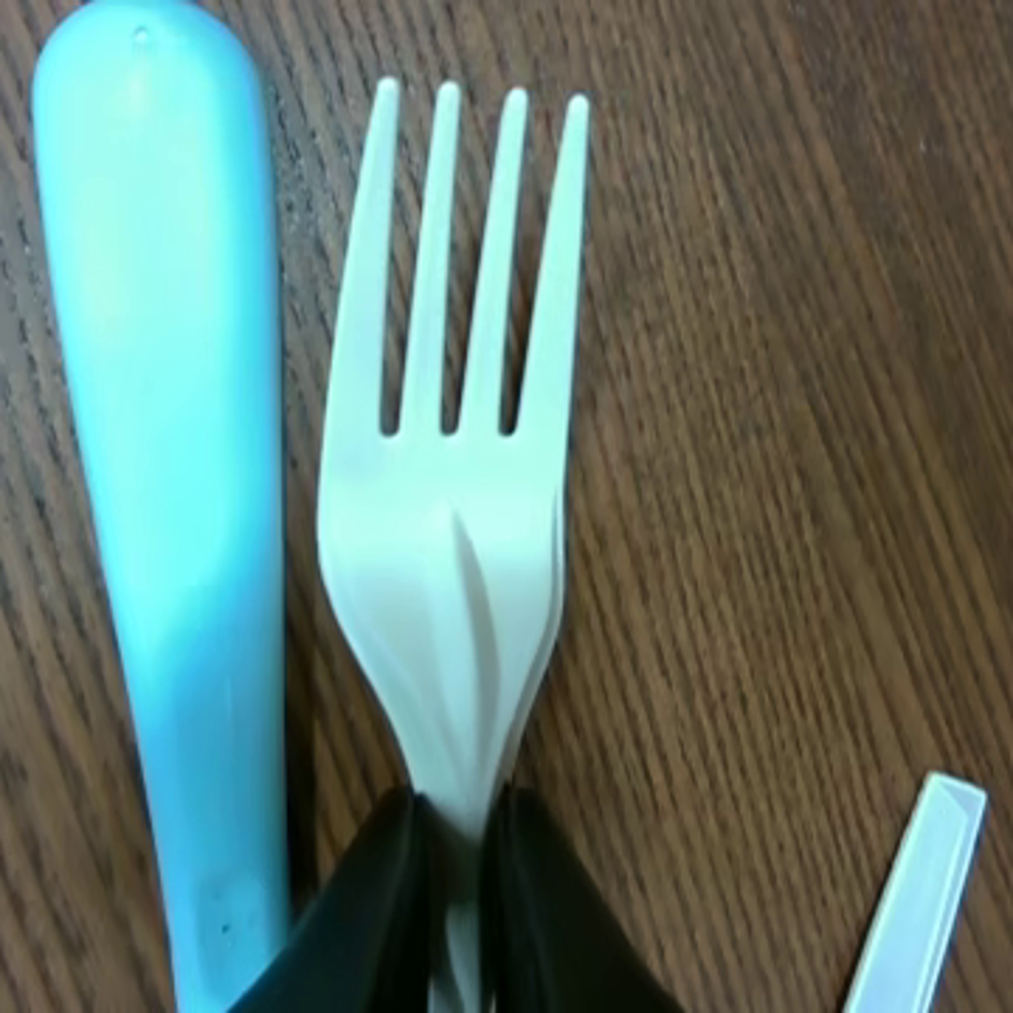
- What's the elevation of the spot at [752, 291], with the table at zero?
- 0 millimetres
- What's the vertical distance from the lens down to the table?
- 99 millimetres
